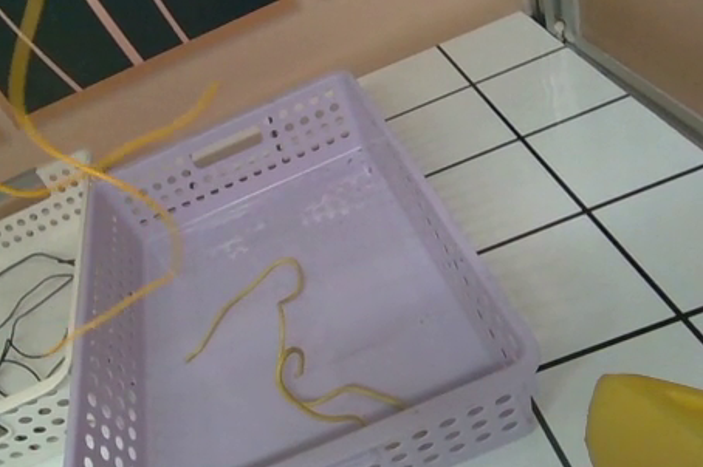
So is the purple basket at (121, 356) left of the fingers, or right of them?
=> left
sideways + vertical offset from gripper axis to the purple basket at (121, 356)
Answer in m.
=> left by 0.114 / down by 0.240
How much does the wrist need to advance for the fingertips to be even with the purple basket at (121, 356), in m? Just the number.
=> 0.277
